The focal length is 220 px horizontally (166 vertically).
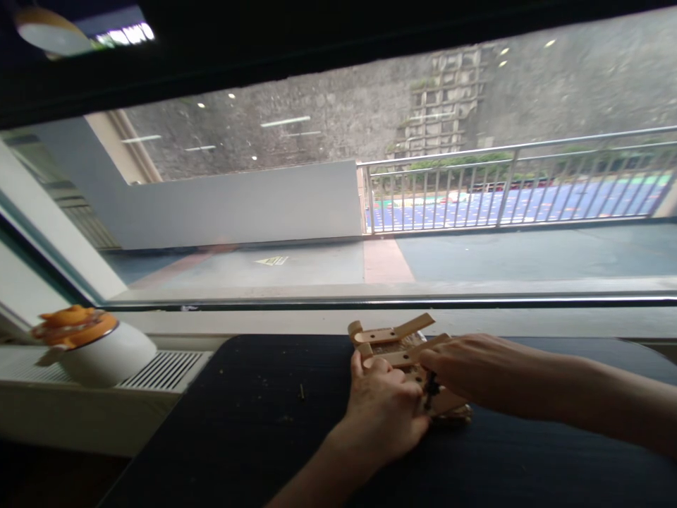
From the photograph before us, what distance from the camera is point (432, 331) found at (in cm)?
47.1

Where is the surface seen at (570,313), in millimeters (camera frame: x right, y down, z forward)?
(494, 166, 485)

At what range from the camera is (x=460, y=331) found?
464 mm

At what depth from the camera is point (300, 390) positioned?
0.364m

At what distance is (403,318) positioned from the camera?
0.541 meters

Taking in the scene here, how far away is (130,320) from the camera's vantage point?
62.7 cm

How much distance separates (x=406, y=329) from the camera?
0.407m

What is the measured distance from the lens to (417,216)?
2.813m

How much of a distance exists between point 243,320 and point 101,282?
650 mm

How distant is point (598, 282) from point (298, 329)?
2.574 ft

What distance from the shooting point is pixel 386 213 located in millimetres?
2828

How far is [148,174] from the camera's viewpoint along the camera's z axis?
2.851 metres

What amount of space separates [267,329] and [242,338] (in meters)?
0.059

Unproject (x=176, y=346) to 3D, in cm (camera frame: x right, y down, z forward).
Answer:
(-37.3, 28.3, 49.7)

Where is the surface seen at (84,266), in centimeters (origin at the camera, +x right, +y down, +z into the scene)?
(-88.6, 5.8, 73.7)
